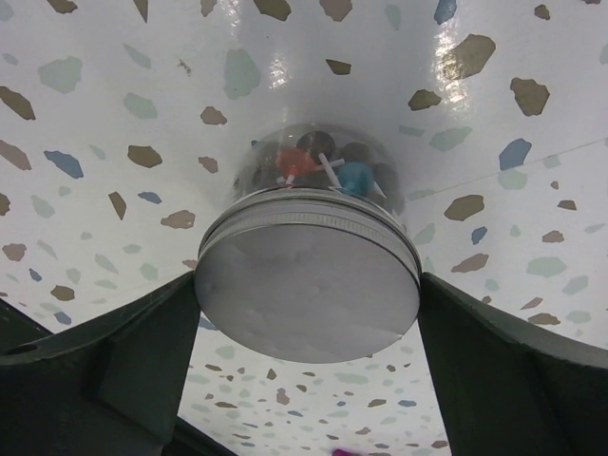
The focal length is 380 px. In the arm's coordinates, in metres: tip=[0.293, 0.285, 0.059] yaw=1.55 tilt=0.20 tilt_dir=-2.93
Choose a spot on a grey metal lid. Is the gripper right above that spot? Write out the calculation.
Grey metal lid: pixel (307, 275)
Going straight down, the gripper lands at: (307, 278)
Offset right in the picture ≈ 0.002 m
Offset up in the picture ≈ 0.018 m
Picture right, in the arm's axes = (cos(yaw), sin(yaw)) = (cos(1.55), sin(1.55)) = (0.021, 1.000)
Picture up, in the arm's axes = (-sin(yaw), cos(yaw)) = (-1.000, 0.021)
Move = offset right × picture right + offset up × picture up = 0.002 × (0.021, 1.000) + 0.018 × (-1.000, 0.021) = (-0.018, 0.002) m
Goal = tip + move = (0.293, 0.285) + (-0.018, 0.002) = (0.275, 0.287) m
Length of the move = √((-0.018)² + 0.002²) = 0.018 m
Lined up (within 0.02 m)? 0.018 < 0.02, so yes
